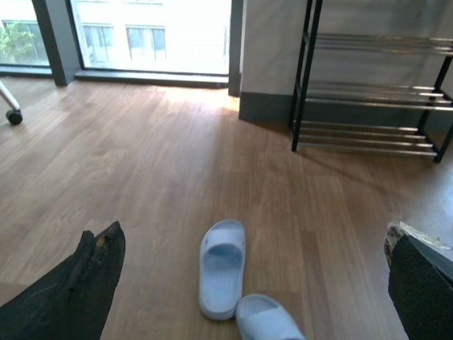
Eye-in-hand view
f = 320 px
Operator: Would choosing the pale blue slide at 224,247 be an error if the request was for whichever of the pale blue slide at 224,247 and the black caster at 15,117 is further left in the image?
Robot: Yes.
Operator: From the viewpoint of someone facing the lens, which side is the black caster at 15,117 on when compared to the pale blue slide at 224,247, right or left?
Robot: Right.
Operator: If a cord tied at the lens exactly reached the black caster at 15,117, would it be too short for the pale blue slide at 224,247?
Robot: No.
